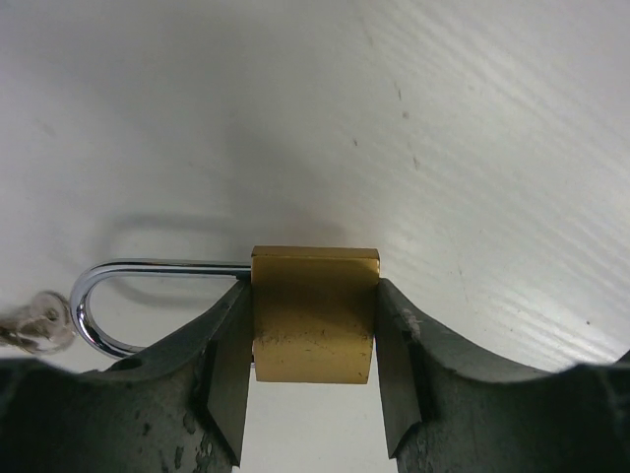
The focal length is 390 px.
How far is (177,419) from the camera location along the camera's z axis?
63mm

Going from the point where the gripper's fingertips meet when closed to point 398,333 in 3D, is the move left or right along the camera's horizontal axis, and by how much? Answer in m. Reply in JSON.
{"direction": "right", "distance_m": 0.022}

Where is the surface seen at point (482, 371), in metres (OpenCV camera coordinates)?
(0.027, 0.023, 0.064)

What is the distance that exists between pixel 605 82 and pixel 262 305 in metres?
0.147

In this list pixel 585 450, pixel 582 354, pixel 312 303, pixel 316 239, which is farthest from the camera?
pixel 582 354

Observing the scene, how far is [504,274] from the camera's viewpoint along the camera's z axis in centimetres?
16.9

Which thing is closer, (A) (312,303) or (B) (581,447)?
(B) (581,447)

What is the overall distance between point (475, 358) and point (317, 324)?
0.244 feet

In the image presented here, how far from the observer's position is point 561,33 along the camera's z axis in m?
0.130

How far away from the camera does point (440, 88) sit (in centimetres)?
13.7

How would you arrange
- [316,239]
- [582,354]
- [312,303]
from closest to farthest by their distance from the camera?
1. [312,303]
2. [316,239]
3. [582,354]

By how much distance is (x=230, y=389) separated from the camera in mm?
98

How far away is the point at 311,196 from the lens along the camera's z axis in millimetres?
153

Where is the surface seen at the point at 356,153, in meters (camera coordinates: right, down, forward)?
(0.014, -0.031, 0.146)

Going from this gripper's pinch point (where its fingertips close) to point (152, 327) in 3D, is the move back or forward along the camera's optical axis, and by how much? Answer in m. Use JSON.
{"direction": "forward", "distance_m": 0.028}

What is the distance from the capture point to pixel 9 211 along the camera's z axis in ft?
0.502

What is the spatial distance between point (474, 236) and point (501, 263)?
0.019m

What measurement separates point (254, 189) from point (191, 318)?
69mm

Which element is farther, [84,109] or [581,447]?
[84,109]

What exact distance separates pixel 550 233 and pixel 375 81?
3.84 inches

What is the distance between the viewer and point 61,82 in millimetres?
134

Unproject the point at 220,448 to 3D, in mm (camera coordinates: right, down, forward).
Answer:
(-23, 49, 88)

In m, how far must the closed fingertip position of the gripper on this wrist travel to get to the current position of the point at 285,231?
0.026

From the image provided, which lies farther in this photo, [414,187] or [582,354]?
[582,354]

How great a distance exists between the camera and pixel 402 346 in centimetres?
9.1

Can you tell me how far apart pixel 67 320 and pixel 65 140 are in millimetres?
84

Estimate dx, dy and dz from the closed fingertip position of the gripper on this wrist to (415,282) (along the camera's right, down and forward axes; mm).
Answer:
(44, 1, 20)
